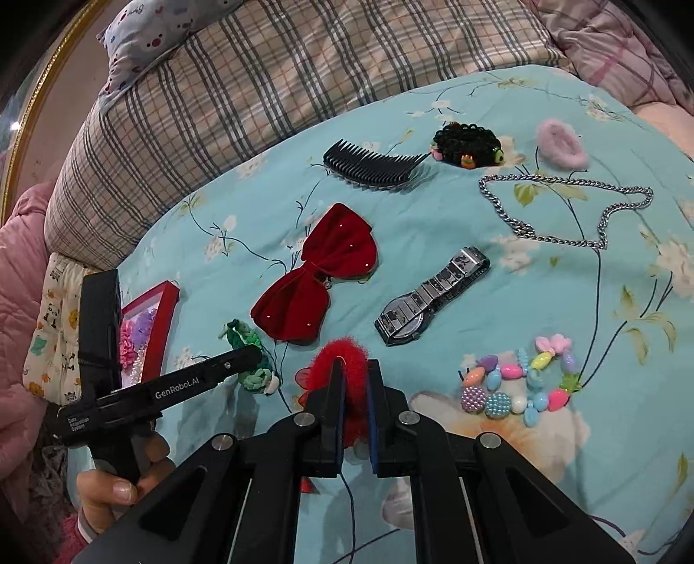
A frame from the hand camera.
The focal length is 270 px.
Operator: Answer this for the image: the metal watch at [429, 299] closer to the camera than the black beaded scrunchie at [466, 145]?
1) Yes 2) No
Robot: 1
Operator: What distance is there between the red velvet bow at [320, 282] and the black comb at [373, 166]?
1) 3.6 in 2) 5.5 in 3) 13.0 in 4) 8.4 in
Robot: 2
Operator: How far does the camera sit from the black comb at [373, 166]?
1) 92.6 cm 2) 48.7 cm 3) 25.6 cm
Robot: 3
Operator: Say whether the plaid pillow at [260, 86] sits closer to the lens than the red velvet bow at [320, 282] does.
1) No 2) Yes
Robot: 1
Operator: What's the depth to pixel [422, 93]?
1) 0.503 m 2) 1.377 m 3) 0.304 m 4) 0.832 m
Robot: 3
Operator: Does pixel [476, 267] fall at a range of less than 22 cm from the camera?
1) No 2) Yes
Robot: 2
